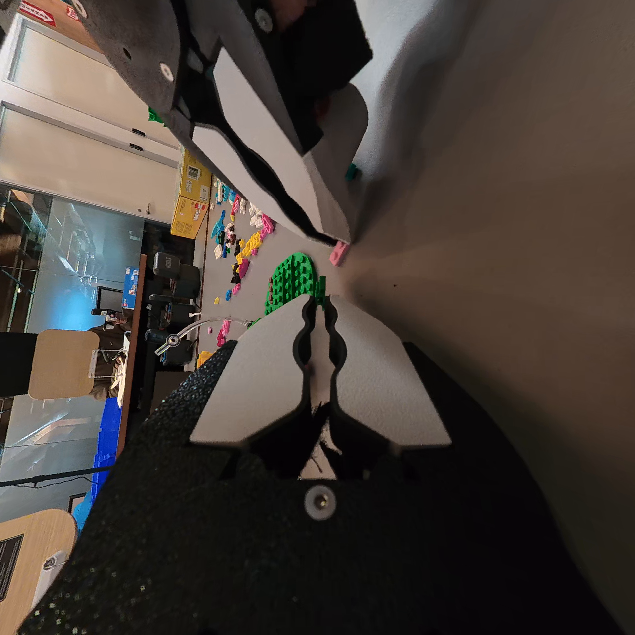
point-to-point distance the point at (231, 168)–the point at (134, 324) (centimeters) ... 170.2
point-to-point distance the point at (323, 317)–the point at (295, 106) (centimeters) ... 10.7
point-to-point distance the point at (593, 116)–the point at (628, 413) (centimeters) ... 7.7
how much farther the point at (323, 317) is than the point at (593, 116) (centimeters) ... 9.9
